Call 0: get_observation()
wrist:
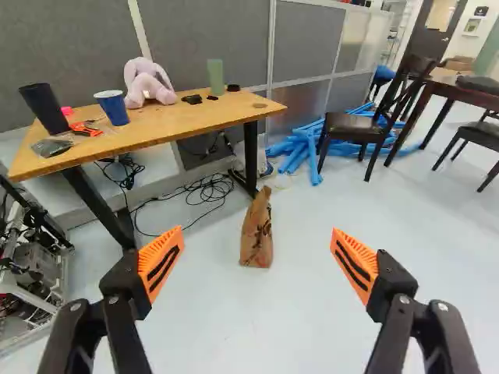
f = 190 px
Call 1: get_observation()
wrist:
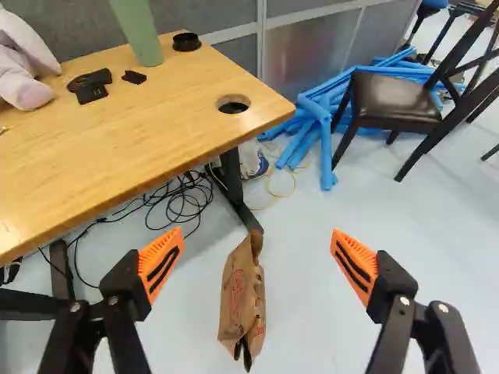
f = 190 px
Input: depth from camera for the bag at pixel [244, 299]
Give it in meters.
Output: 0.58 metres.
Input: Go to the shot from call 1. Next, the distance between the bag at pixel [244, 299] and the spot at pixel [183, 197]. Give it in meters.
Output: 0.73 metres.
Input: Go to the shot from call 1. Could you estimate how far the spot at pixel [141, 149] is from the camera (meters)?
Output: 0.35 metres.
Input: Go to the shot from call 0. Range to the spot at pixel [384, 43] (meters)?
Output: 2.11 metres.
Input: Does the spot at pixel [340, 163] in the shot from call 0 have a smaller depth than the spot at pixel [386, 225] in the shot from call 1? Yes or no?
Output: No.
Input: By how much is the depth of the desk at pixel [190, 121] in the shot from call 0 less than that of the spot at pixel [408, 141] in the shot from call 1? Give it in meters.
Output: 0.61 metres.
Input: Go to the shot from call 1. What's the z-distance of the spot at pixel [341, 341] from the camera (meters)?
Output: 0.75 metres.
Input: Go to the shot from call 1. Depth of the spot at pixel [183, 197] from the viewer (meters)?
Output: 1.12 metres.
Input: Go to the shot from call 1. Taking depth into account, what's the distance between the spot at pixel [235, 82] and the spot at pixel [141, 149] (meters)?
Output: 0.29 metres.
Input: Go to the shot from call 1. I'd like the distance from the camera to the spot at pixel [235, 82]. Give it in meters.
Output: 0.47 metres.
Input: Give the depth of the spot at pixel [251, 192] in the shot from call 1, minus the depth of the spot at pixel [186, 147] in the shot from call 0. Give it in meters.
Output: -0.25 metres.
